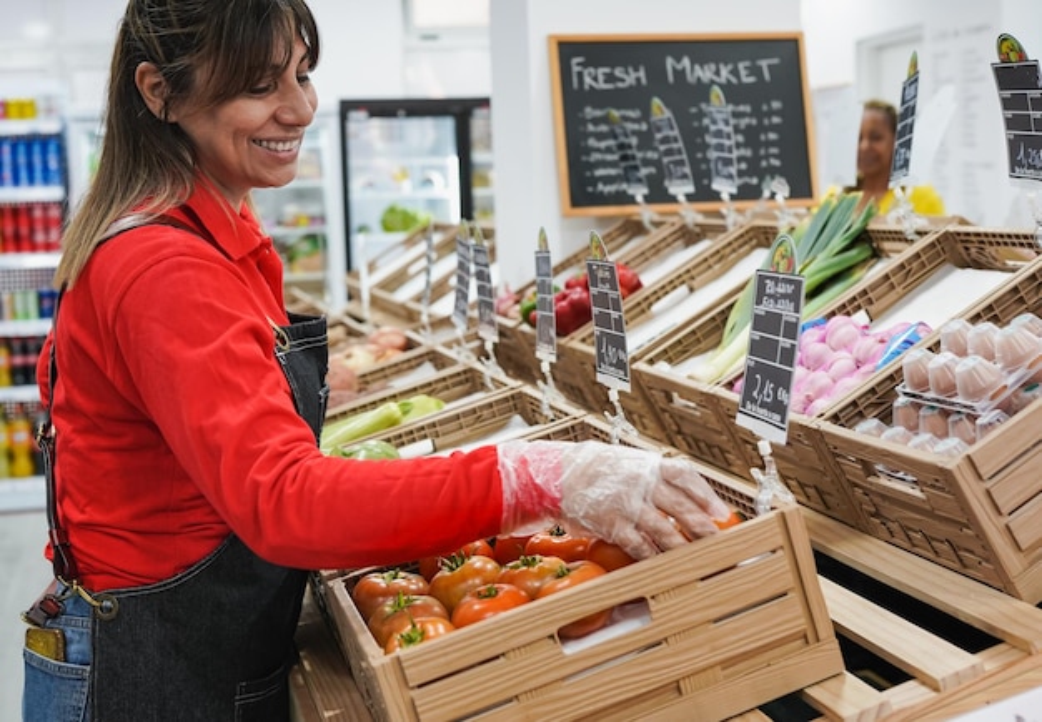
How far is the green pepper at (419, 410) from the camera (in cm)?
279.1
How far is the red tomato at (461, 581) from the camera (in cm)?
157.7
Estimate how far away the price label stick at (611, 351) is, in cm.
192.7
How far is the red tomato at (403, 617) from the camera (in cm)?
149.9
